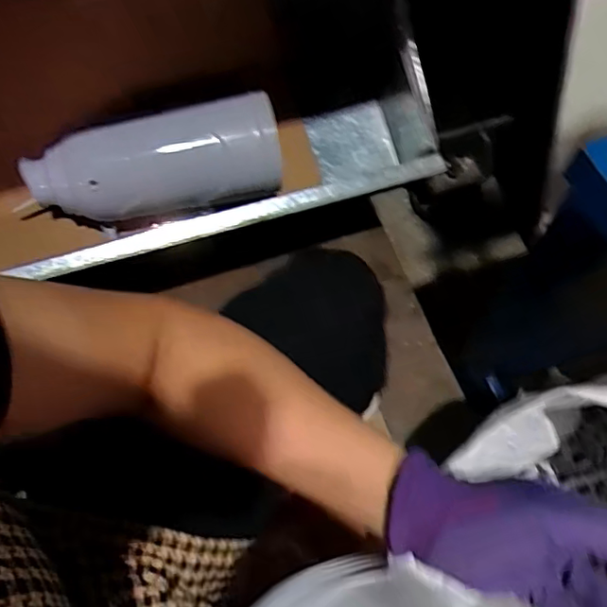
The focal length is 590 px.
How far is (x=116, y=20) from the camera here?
0.812 m

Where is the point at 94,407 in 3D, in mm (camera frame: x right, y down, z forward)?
(-140, 69, 392)

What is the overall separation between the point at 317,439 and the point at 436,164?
0.574 metres

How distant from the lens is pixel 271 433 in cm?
39.5

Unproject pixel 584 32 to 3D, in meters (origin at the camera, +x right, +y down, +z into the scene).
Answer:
(0.461, -0.444, 0.962)

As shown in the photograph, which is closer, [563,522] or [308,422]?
[563,522]

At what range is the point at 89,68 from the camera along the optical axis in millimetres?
906

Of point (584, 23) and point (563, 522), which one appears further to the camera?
point (584, 23)

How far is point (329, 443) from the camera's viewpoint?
392mm

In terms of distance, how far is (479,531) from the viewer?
34.3cm

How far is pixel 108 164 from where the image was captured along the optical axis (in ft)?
2.548

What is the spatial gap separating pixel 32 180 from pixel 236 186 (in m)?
0.276

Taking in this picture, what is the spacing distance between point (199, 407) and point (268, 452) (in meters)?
0.057

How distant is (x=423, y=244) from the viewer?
1.274m

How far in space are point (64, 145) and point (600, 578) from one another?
737mm

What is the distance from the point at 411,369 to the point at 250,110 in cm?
48.7

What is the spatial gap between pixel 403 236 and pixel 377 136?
34.2 cm

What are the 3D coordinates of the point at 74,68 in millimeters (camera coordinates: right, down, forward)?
(-351, -360, 900)

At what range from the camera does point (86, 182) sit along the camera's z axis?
0.773 metres

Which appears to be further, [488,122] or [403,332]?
[488,122]

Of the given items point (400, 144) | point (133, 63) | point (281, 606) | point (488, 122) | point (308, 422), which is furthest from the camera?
point (488, 122)

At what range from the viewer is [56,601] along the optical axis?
0.287 meters

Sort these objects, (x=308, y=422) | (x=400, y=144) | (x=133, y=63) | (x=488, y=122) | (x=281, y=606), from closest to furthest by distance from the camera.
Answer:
(x=281, y=606), (x=308, y=422), (x=133, y=63), (x=400, y=144), (x=488, y=122)
